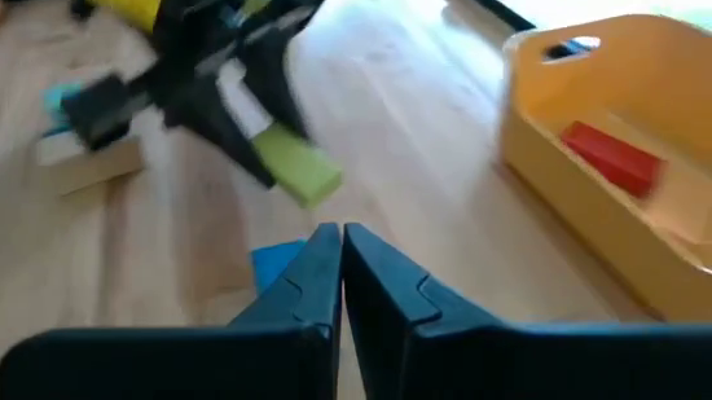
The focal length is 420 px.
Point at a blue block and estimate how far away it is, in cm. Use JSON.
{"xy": [273, 258], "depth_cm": 21.5}
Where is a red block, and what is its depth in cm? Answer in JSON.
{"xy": [627, 165], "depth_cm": 27.5}
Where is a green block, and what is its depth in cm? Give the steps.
Location: (304, 171)
Opposite edges: (278, 182), (310, 147)
Size in the image = √((310 − 278)² + (182 − 147)²) = 47 px
Real size ≈ 2.9 cm
Distance from the camera = focal length × real size / size in the image = 420 × 2.9 / 47 = 25.9 cm
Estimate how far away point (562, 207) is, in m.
0.258
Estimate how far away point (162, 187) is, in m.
0.290
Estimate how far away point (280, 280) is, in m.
0.074
